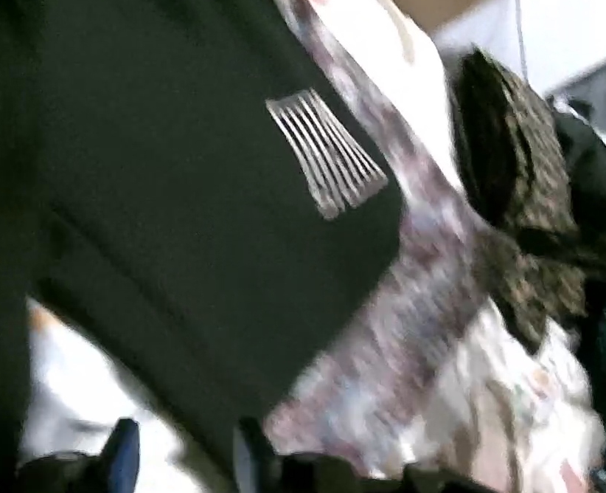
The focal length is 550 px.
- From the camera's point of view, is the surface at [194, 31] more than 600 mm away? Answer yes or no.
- No
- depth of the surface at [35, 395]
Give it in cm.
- 17.5 cm
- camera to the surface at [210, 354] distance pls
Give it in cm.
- 21.7 cm
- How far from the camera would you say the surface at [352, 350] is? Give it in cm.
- 30.2 cm
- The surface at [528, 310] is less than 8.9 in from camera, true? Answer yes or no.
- No
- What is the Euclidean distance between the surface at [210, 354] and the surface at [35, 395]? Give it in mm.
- 73 mm
